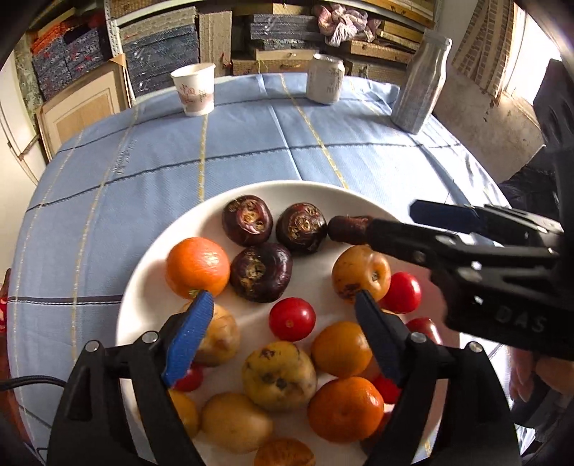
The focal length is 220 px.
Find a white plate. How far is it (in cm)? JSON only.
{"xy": [148, 303], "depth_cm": 13.6}
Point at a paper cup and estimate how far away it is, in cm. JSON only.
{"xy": [192, 80], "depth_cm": 25.4}
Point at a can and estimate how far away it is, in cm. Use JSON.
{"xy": [325, 73], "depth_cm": 29.6}
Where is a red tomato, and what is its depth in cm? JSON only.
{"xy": [291, 316], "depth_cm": 12.8}
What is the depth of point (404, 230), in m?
0.097
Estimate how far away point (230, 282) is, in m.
0.152
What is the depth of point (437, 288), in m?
0.150
